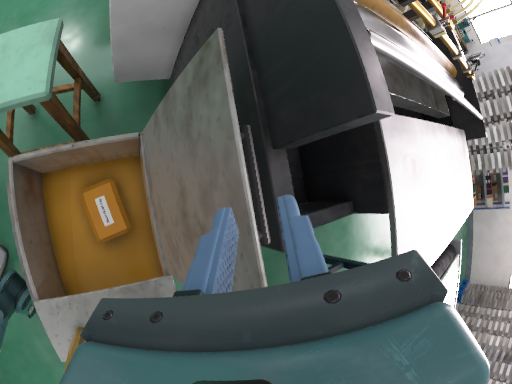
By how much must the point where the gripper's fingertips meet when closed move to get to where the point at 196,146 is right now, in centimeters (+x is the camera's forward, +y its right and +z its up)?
(11.0, -6.9, 6.7)

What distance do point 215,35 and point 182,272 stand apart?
368mm

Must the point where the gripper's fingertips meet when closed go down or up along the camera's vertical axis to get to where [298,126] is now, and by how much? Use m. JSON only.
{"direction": "up", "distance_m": 0.095}

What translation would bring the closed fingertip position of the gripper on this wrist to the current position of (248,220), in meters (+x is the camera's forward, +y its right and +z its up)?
(0.052, -0.007, -0.010)

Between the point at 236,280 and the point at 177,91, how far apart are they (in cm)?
25.2

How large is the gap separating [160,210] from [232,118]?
302mm

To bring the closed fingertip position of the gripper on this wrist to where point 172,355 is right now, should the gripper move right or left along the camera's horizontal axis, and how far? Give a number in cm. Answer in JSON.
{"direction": "left", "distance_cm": 2.1}

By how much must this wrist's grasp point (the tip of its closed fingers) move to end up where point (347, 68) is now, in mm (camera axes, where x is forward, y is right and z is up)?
(42, 87, 134)

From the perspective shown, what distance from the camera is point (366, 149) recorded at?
409 mm

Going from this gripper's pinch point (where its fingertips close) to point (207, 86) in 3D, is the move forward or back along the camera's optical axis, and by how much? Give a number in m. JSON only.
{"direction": "forward", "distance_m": 0.073}

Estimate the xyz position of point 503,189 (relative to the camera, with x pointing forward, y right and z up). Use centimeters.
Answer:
(260.6, 454.5, 4.6)

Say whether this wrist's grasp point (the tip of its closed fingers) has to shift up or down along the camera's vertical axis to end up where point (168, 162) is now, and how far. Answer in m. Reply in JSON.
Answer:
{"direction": "up", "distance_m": 0.061}

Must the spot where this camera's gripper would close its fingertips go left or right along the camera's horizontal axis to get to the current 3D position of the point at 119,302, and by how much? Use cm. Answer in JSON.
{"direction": "left", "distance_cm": 4.8}

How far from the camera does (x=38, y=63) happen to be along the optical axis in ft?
1.037

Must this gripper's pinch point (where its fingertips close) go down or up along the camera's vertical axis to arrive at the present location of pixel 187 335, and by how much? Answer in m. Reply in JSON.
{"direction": "down", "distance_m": 0.022}

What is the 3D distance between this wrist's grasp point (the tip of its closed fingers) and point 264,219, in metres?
0.102

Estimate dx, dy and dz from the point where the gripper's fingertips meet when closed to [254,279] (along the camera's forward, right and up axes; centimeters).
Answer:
(6.0, -0.2, -6.8)

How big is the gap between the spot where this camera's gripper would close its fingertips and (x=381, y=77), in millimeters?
184

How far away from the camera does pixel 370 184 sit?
416mm

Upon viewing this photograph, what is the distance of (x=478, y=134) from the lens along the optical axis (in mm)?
762
